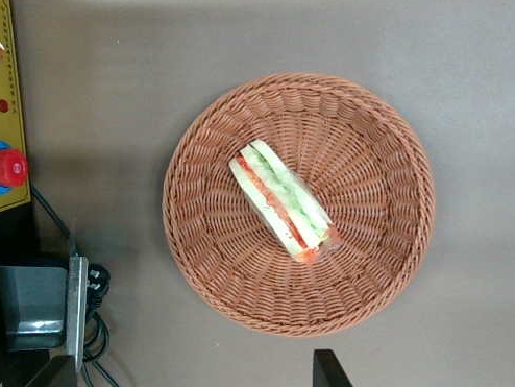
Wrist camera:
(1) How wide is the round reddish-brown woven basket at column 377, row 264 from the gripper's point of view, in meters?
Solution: 0.291 meters.
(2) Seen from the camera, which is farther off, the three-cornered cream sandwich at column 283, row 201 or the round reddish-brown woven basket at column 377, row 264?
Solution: The round reddish-brown woven basket.
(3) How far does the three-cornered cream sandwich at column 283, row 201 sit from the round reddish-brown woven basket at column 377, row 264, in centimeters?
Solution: 15.9 centimeters.
